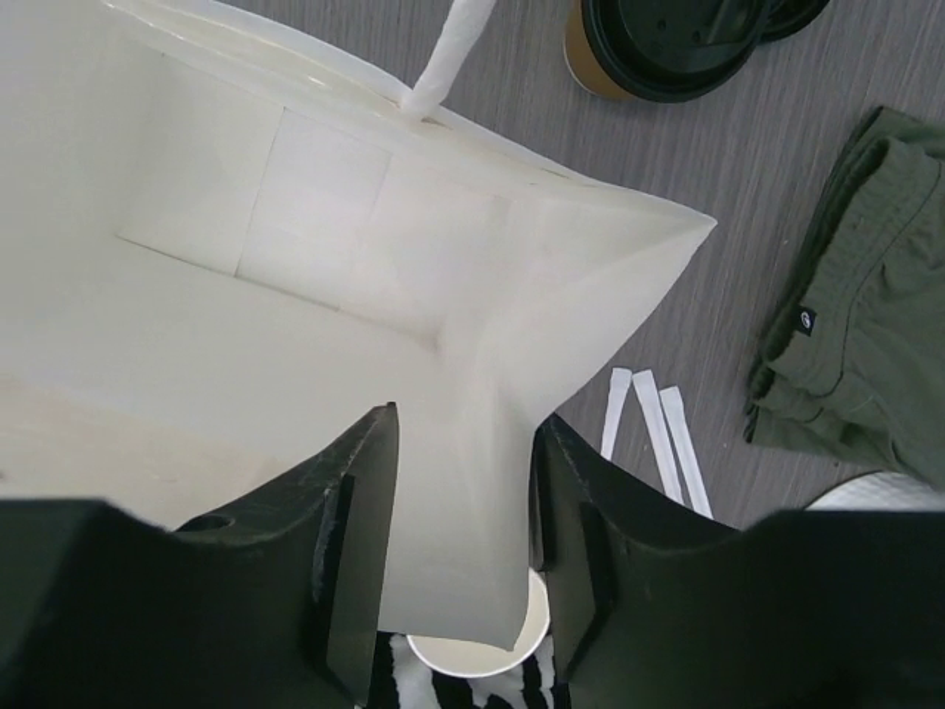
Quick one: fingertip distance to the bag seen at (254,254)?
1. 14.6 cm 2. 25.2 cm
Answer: 2
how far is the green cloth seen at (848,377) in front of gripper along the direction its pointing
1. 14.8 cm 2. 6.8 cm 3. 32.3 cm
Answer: 1
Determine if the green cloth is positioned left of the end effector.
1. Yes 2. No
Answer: 2
